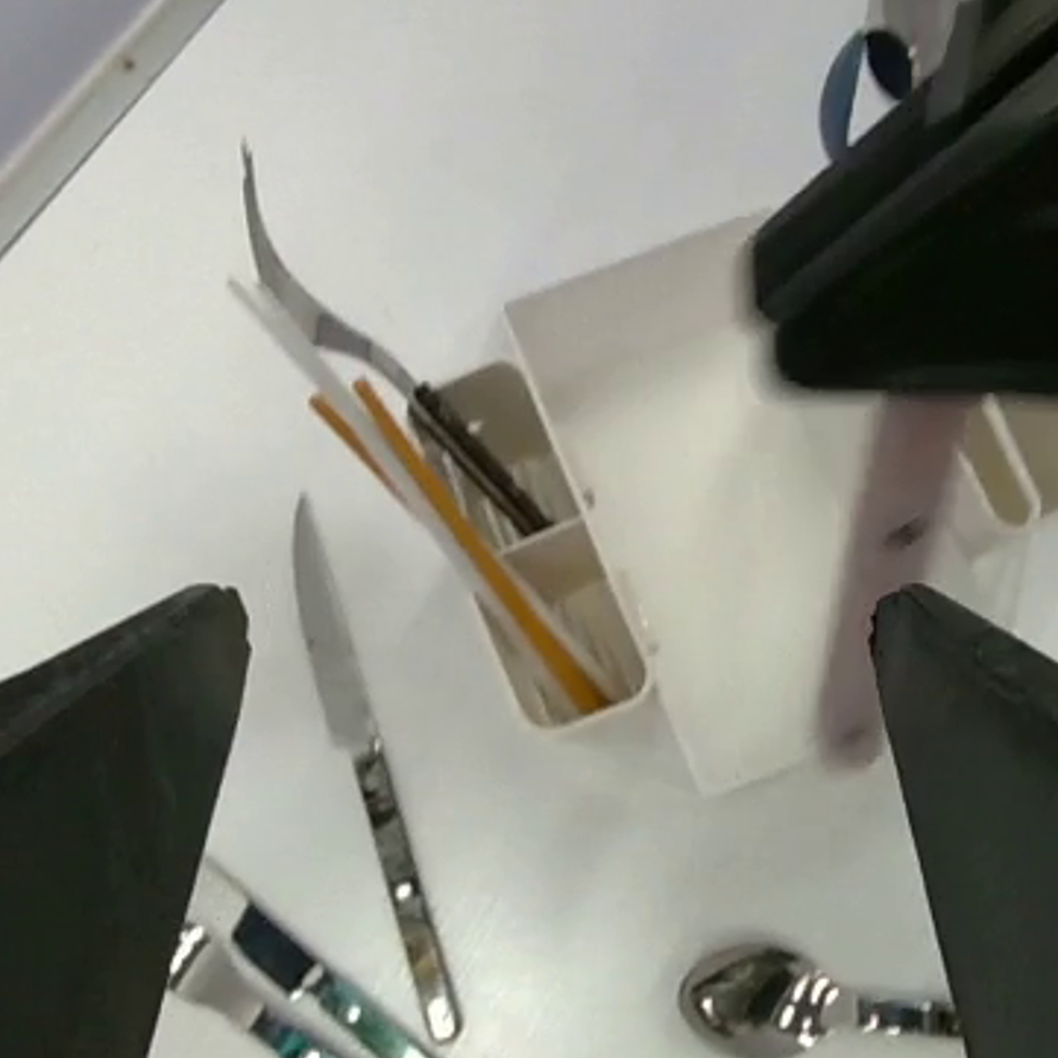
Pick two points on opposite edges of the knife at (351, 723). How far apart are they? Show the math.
Real size ≈ 22.4 cm
Edge pixels: (293, 523), (443, 1040)
Size in pixels = √((443 − 293)² + (1040 − 523)²) = 538 px
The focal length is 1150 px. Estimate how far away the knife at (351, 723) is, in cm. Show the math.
Depth = focal length × real size / size in pixels = 1150 × 22.4 / 538 = 47.9 cm
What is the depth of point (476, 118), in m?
0.592
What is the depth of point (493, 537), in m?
0.397
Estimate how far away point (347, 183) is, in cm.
58.0
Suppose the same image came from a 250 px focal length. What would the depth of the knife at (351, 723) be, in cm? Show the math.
Depth = focal length × real size / size in pixels = 250 × 22.4 / 538 = 10.4 cm
